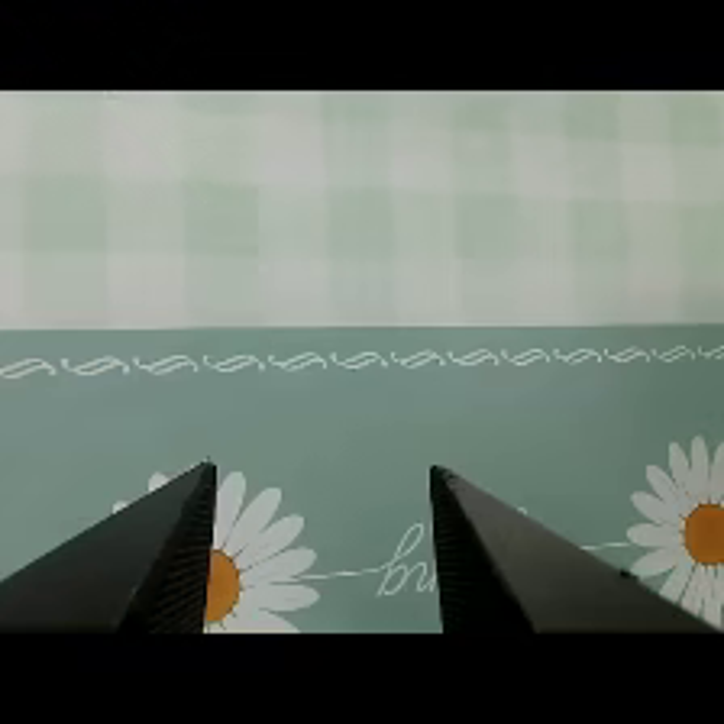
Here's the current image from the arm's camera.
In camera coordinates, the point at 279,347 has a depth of 0.410 m.
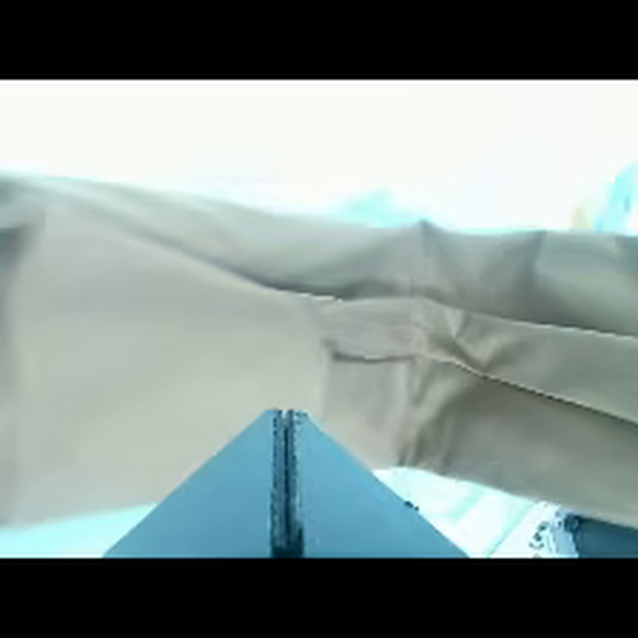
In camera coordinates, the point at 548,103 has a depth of 0.525 m.
